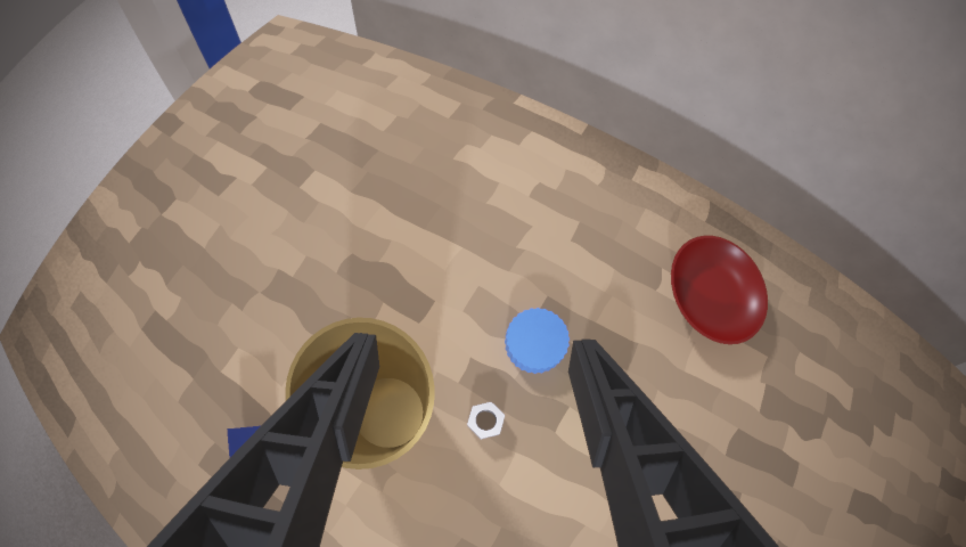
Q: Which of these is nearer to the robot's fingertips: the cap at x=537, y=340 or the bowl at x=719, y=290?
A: cap
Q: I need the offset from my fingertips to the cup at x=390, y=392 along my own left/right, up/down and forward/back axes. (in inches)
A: 2.8 left / 6.2 down / 6.5 forward
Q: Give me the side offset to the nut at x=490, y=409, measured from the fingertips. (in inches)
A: 0.3 right
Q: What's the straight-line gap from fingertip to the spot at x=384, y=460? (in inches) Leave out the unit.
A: 5.4
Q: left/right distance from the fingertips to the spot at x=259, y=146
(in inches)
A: 10.0 left
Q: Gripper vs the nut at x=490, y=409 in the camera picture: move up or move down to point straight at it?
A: down
